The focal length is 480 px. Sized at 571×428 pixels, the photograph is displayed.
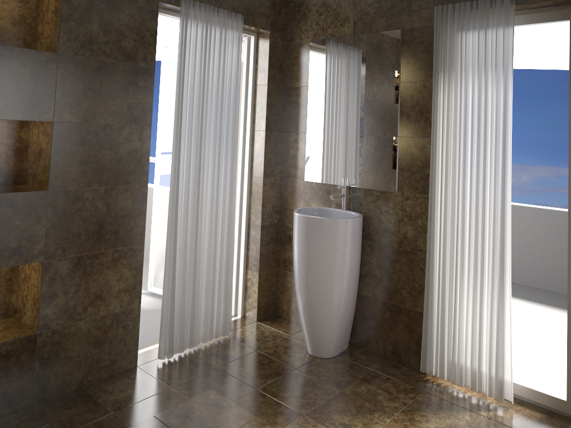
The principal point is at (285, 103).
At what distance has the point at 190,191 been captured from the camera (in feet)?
10.2

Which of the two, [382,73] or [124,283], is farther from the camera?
[382,73]

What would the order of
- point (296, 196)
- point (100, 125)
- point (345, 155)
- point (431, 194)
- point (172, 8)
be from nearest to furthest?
point (100, 125) < point (431, 194) < point (172, 8) < point (345, 155) < point (296, 196)

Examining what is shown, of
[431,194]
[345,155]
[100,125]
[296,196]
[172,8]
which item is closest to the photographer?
[100,125]

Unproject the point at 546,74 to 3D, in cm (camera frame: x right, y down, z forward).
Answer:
(883, -96, 1633)

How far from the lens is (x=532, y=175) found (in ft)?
53.1

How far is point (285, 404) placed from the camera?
2.52 meters

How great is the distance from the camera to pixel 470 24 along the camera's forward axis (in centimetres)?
289

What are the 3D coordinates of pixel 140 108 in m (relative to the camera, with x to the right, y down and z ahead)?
(-0.87, 0.03, 2.89)

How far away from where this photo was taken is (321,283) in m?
2.99

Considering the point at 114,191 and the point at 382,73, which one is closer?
the point at 114,191

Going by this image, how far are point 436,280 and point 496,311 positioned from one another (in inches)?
14.1

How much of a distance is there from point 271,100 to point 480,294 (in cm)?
193

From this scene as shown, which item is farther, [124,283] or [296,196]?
[296,196]

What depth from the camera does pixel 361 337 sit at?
3.23m

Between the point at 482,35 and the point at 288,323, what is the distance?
246cm

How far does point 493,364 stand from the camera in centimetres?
264

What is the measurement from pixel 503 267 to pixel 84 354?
2.33 m

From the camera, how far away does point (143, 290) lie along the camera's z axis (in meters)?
4.27

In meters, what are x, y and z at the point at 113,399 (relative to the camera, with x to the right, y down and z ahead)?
(-0.89, 1.54, 2.50)

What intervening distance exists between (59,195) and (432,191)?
2.12m

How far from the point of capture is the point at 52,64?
8.21 ft

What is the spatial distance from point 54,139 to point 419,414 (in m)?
2.37
